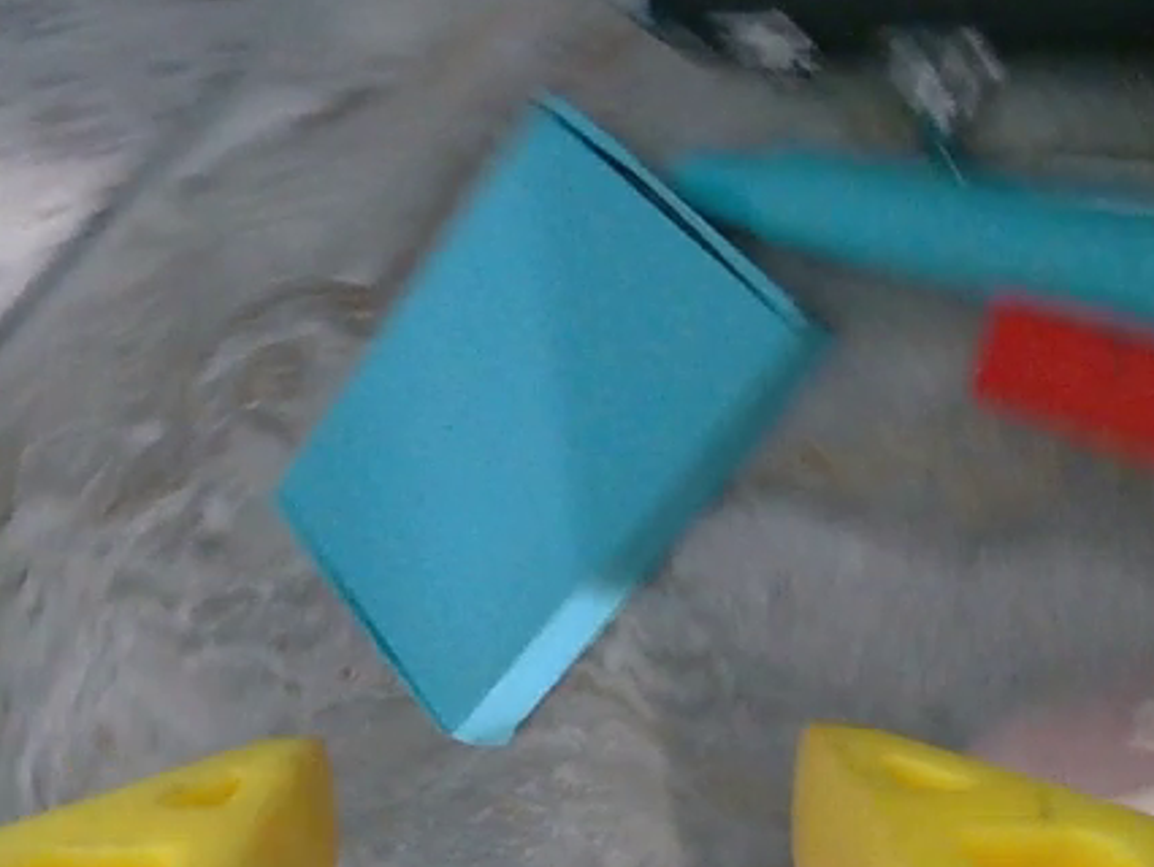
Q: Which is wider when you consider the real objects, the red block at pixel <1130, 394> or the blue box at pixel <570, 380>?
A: blue box
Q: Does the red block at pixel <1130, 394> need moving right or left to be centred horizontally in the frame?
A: left
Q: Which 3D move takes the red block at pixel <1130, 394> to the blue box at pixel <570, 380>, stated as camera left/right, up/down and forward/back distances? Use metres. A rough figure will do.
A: 0.15 left, 0.00 up and 0.09 forward
